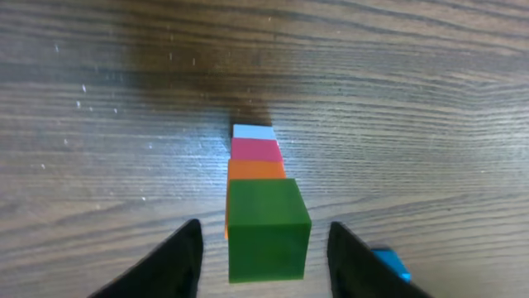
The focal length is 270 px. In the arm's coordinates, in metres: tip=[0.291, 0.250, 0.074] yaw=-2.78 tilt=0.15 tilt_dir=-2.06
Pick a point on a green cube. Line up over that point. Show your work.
Green cube: pixel (266, 230)
Where the gripper would land: (264, 234)
Error right in the image ≈ -0.001 m
Error up in the image ≈ 0.012 m
Image right, in the arm's axes = (cos(yaw), sin(yaw)) = (cos(-2.78), sin(-2.78)) = (-0.935, -0.354)
Image up, in the arm's axes = (-sin(yaw), cos(yaw)) = (0.354, -0.935)
Move = error right × image right + error up × image up = -0.001 × (-0.935, -0.354) + 0.012 × (0.354, -0.935) = (0.005, -0.011) m
Goal = tip + move = (0.291, 0.250) + (0.005, -0.011) = (0.296, 0.239) m
Distance to move = √(0.005² + (-0.011)²) = 0.012 m
Lined up before the move (within 0.02 m)? 0.012 < 0.02, so yes
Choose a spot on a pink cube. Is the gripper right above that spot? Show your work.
Pink cube: pixel (255, 149)
Where the gripper would land: (264, 234)
Error right in the image ≈ 0.001 m
Error up in the image ≈ 0.014 m
Image right, in the arm's axes = (cos(yaw), sin(yaw)) = (cos(-2.78), sin(-2.78)) = (-0.935, -0.354)
Image up, in the arm's axes = (-sin(yaw), cos(yaw)) = (0.354, -0.935)
Move = error right × image right + error up × image up = 0.001 × (-0.935, -0.354) + 0.014 × (0.354, -0.935) = (0.004, -0.013) m
Goal = tip + move = (0.291, 0.250) + (0.004, -0.013) = (0.295, 0.237) m
Distance to move = √(0.004² + (-0.013)²) = 0.014 m
Lined up (within 0.02 m)? 0.014 < 0.02, so yes
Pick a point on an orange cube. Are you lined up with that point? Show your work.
Orange cube: pixel (255, 169)
Where the gripper would land: (264, 234)
Error right in the image ≈ -0.001 m
Error up in the image ≈ 0.013 m
Image right, in the arm's axes = (cos(yaw), sin(yaw)) = (cos(-2.78), sin(-2.78)) = (-0.935, -0.354)
Image up, in the arm's axes = (-sin(yaw), cos(yaw)) = (0.354, -0.935)
Move = error right × image right + error up × image up = -0.001 × (-0.935, -0.354) + 0.013 × (0.354, -0.935) = (0.006, -0.012) m
Goal = tip + move = (0.291, 0.250) + (0.006, -0.012) = (0.297, 0.238) m
Distance to move = √(0.006² + (-0.012)²) = 0.013 m
Lined up (within 0.02 m)? 0.013 < 0.02, so yes
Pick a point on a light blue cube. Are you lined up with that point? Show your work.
Light blue cube: pixel (253, 132)
Where the gripper would land: (264, 234)
Error right in the image ≈ 0.001 m
Error up in the image ≈ 0.014 m
Image right, in the arm's axes = (cos(yaw), sin(yaw)) = (cos(-2.78), sin(-2.78)) = (-0.935, -0.354)
Image up, in the arm's axes = (-sin(yaw), cos(yaw)) = (0.354, -0.935)
Move = error right × image right + error up × image up = 0.001 × (-0.935, -0.354) + 0.014 × (0.354, -0.935) = (0.004, -0.013) m
Goal = tip + move = (0.291, 0.250) + (0.004, -0.013) = (0.295, 0.237) m
Distance to move = √(0.004² + (-0.013)²) = 0.014 m
Lined up (within 0.02 m)? 0.014 < 0.02, so yes
